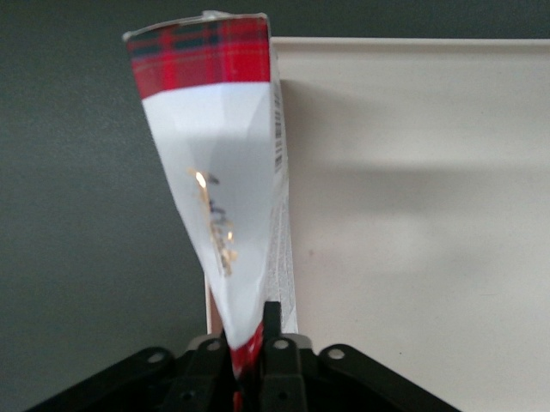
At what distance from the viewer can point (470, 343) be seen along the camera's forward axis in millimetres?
237

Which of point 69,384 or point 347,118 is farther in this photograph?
point 69,384

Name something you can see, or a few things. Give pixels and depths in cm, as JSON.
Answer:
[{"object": "red cookie box", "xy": [224, 197], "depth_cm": 9.6}]

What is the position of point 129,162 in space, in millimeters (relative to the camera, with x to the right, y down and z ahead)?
(-93, -30, 208)

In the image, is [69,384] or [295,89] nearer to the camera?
[295,89]

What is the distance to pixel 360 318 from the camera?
23.1cm

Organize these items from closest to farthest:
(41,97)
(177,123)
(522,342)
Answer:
(177,123)
(41,97)
(522,342)

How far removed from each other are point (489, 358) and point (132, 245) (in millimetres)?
263

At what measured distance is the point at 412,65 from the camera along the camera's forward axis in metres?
0.20

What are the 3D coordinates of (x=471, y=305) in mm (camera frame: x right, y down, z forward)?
(136, 67, 232)

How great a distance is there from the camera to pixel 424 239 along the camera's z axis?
22.2 centimetres

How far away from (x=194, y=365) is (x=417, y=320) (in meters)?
0.18

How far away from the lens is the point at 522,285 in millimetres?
230

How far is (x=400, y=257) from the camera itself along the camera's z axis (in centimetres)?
22.3

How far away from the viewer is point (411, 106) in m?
0.21

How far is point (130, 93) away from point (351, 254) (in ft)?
0.56

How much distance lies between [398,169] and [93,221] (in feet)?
0.66

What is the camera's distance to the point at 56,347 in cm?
23.2
